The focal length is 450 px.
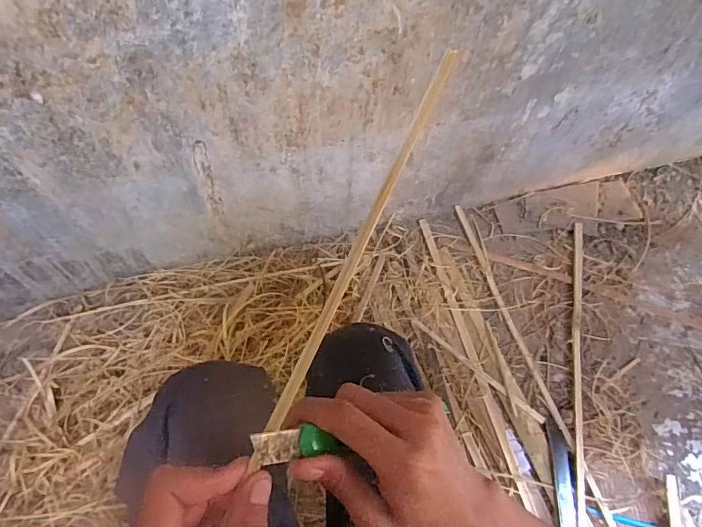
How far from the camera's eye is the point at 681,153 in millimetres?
1270

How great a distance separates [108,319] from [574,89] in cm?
110.9

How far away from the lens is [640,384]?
3.224ft

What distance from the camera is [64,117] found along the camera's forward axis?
67.3cm

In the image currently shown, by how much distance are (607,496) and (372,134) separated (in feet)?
2.723

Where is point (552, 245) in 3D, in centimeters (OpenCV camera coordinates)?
(51.3, -4.6, 114.6)

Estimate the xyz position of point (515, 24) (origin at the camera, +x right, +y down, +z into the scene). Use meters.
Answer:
(0.279, -0.404, 0.762)

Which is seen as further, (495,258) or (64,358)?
(495,258)

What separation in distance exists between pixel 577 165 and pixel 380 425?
1.147 meters

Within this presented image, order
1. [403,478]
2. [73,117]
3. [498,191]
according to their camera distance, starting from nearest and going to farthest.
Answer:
[403,478], [73,117], [498,191]

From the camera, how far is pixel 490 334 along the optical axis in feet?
3.334

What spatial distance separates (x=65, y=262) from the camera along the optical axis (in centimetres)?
94.4

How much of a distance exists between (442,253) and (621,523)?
0.645 metres

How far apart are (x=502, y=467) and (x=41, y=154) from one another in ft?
3.230

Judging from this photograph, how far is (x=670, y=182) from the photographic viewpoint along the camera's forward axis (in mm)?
1274

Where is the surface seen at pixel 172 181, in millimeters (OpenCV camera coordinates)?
(-333, -154, 840)

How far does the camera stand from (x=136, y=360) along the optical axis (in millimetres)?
927

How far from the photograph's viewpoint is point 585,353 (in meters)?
0.999

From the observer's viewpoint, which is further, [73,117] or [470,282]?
[470,282]

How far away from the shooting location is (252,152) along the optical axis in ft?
2.743

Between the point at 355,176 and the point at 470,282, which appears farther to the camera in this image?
the point at 470,282

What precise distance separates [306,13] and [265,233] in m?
0.514

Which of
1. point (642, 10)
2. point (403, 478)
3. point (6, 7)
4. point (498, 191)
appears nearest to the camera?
point (403, 478)
